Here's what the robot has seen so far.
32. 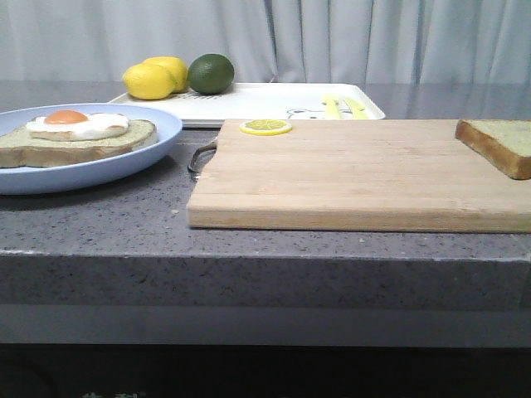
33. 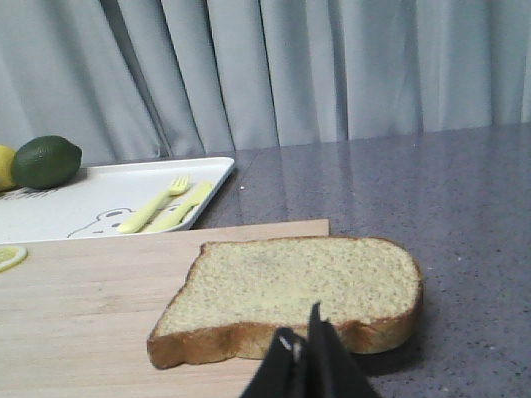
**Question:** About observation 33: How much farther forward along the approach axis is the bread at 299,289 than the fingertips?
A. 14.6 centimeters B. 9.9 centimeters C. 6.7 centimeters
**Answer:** A

